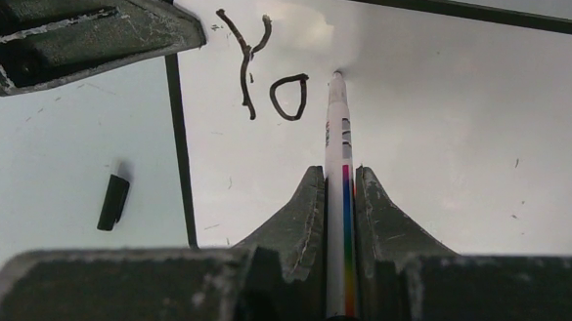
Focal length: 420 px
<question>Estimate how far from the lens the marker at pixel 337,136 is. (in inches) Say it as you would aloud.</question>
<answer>Six inches.</answer>
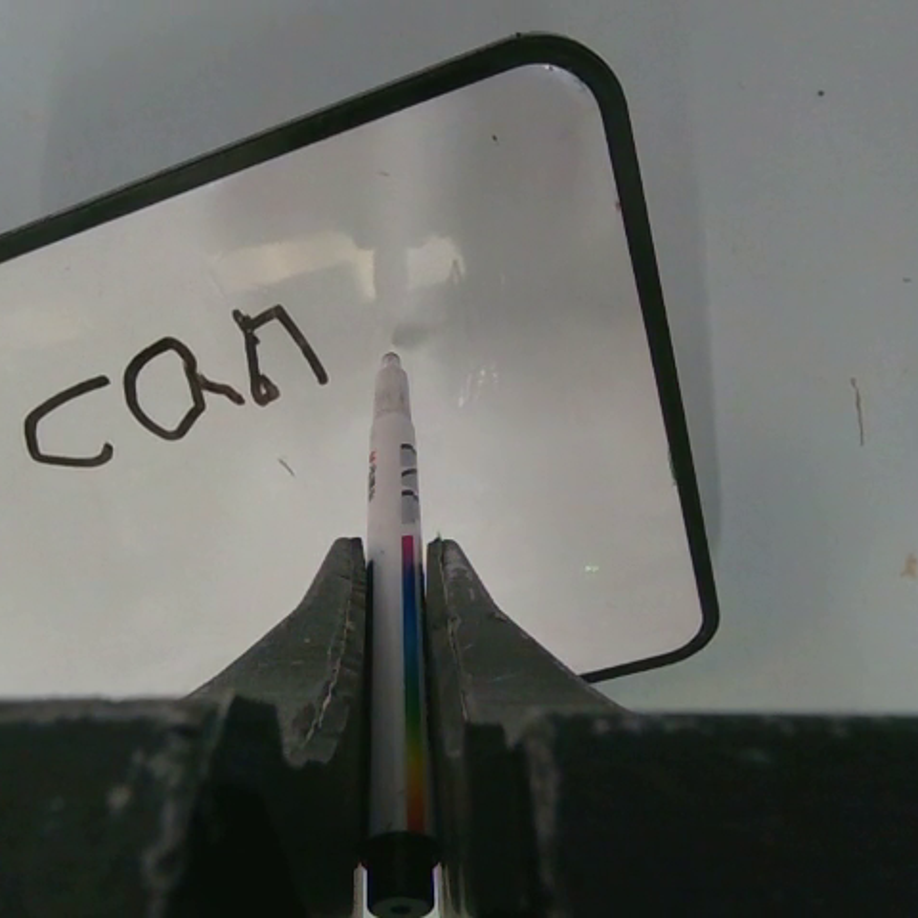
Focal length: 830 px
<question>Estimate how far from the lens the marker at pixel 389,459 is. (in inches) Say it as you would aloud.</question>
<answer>Six inches.</answer>
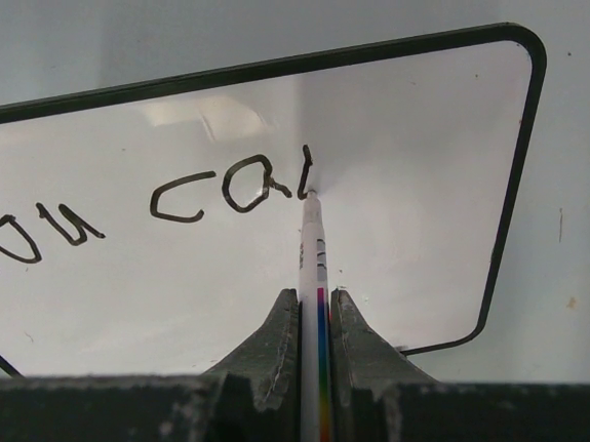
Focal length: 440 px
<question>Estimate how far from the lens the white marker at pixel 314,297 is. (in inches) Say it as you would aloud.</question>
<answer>Five inches.</answer>
